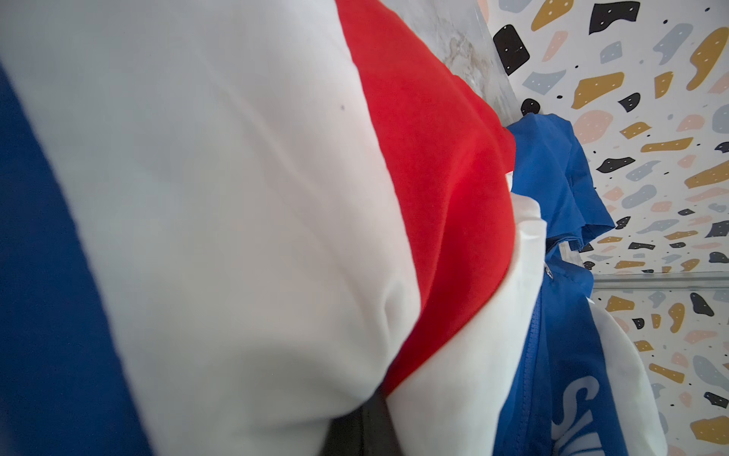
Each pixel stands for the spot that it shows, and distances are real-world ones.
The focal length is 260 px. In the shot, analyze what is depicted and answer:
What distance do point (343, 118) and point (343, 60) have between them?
18mm

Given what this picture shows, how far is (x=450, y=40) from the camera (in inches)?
8.07

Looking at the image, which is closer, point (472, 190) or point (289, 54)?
point (289, 54)

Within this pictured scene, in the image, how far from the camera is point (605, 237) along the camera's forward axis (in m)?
0.558

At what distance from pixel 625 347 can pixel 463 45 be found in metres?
0.254

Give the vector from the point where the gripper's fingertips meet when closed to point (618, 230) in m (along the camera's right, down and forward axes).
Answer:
(0.543, -0.071, 0.441)

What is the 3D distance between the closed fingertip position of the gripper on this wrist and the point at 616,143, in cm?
53.0

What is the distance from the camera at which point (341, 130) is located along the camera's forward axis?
67mm

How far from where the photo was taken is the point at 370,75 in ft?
0.256

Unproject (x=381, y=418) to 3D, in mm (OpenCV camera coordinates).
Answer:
(5, 43, 67)

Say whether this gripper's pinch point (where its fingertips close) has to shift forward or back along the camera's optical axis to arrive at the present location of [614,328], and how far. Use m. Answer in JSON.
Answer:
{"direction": "forward", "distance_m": 0.101}

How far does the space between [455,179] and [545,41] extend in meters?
0.364

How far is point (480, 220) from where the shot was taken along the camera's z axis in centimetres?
9.0

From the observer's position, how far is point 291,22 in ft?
0.213

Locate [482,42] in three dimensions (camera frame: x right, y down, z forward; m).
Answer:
(0.124, -0.188, 0.259)

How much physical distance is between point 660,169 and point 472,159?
54.5 cm

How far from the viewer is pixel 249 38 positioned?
0.200ft

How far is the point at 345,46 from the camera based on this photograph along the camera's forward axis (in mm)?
75

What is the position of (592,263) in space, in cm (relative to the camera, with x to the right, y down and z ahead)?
(59.2, 5.4, 64.7)

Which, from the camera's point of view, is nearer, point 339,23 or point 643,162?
point 339,23

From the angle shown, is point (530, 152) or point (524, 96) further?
point (524, 96)

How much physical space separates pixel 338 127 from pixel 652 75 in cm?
46.9

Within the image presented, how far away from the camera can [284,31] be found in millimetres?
64

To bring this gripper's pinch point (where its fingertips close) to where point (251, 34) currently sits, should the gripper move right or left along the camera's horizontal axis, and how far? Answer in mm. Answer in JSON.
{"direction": "left", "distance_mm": 25}

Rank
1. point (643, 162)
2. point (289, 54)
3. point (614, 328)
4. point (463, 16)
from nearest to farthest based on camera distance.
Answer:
point (289, 54) → point (614, 328) → point (463, 16) → point (643, 162)

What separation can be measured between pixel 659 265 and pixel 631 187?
0.957 ft

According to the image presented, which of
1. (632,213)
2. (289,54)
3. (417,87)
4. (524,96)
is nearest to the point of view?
(289,54)
